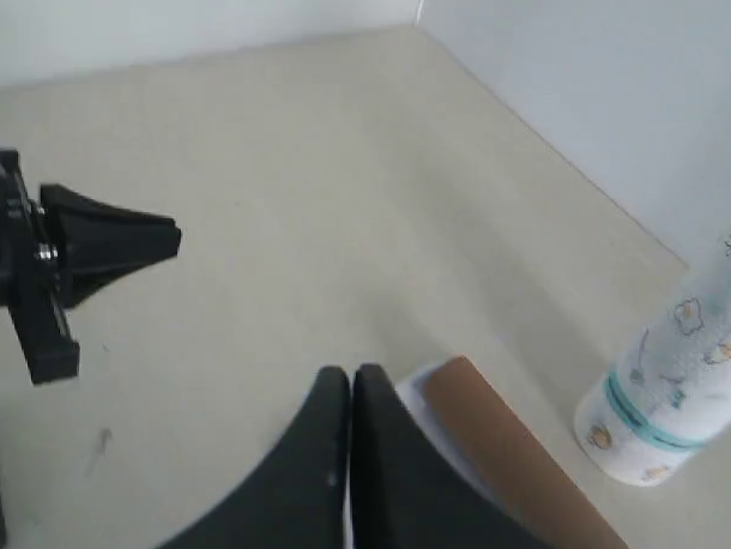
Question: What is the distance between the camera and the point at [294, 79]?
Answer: 82.0 cm

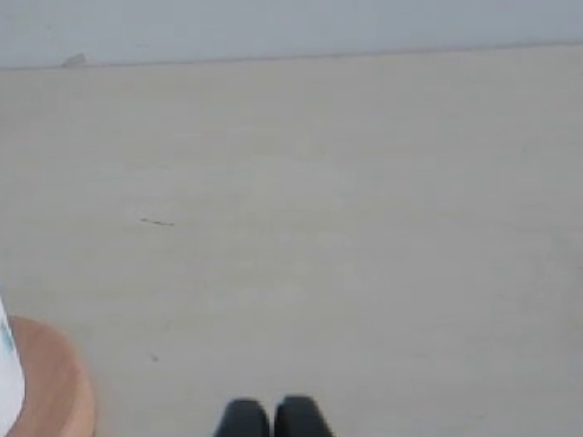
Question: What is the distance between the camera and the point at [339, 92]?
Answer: 61.5 cm

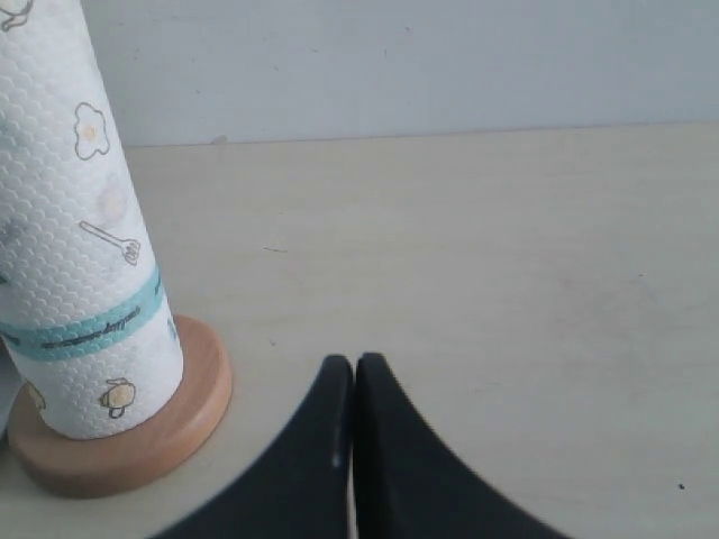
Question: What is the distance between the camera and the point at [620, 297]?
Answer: 39.9 cm

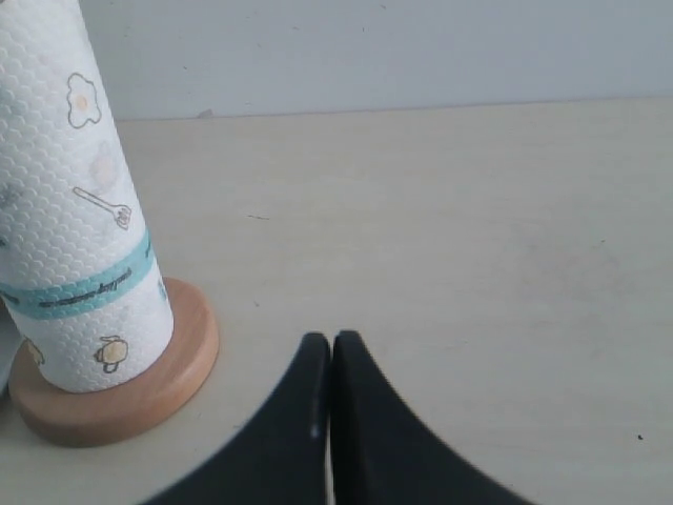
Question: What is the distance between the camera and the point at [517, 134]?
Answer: 58.4 cm

